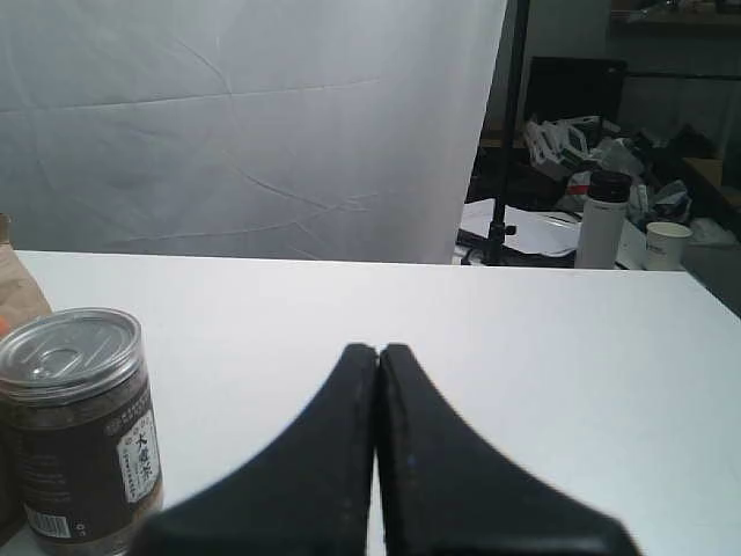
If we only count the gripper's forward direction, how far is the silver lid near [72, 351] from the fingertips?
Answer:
16.2 cm
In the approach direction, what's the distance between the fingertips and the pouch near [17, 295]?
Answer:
21.6 cm
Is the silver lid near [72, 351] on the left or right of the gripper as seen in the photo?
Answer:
left
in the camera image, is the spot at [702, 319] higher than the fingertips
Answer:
yes
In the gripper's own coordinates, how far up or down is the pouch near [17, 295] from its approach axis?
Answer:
6.9 cm down
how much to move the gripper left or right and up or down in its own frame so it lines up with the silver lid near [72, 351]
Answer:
15.3 cm to the left, 7.6 cm down
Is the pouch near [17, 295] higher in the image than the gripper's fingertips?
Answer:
yes
